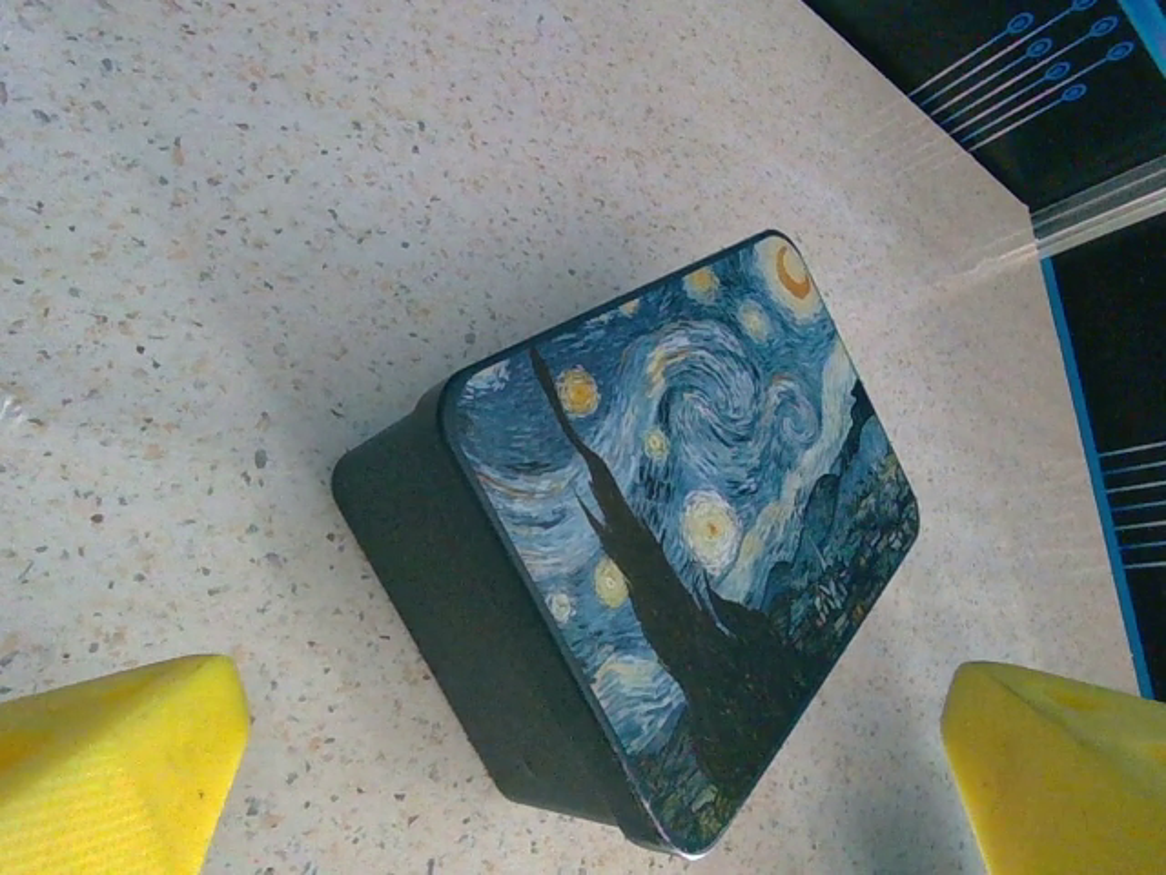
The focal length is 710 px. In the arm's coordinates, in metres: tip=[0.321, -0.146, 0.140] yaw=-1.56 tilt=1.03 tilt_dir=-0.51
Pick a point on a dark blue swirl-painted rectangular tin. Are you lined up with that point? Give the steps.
Dark blue swirl-painted rectangular tin: pixel (695, 549)
Where the gripper would land if it went straight down: (281, 698)
Gap right in the picture ~ 0.078 m
Gap up in the picture ~ 0.039 m
Picture right, in the arm's axes = (cos(yaw), sin(yaw)) = (cos(-1.56), sin(-1.56)) = (0.011, -1.000)
Picture up, in the arm's axes = (-sin(yaw), cos(yaw)) = (1.000, 0.011)
Move = gap right * picture right + gap up * picture up = 0.078 * (0.011, -1.000) + 0.039 * (1.000, 0.011) = (0.040, -0.078) m
Goal = tip + move = (0.321, -0.146) + (0.040, -0.078) = (0.361, -0.224) m
Length of the move = sqrt(0.040**2 + (-0.078)**2) = 0.088 m
Lined up (within 0.02 m)? 0.088 >= 0.02, so no
